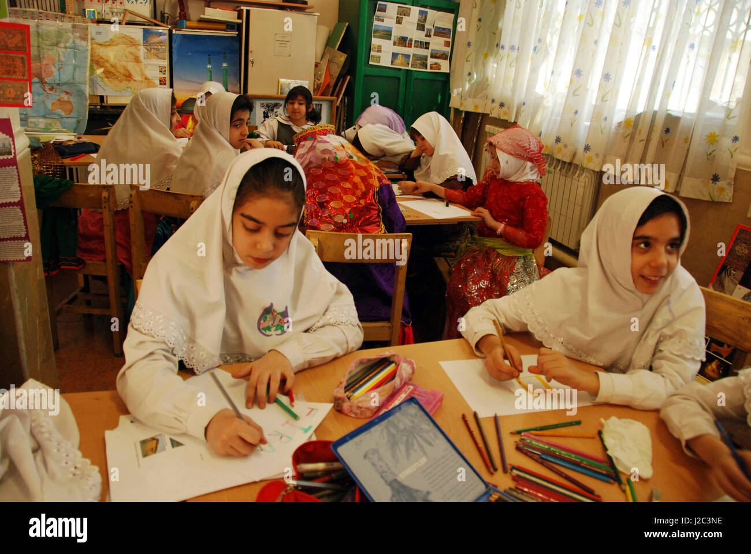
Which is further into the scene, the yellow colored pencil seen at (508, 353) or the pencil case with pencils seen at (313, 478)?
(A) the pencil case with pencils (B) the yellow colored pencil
(B)
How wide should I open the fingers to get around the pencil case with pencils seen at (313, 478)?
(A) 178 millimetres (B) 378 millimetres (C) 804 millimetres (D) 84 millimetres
(D)
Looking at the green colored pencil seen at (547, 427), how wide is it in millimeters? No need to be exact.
6 millimetres
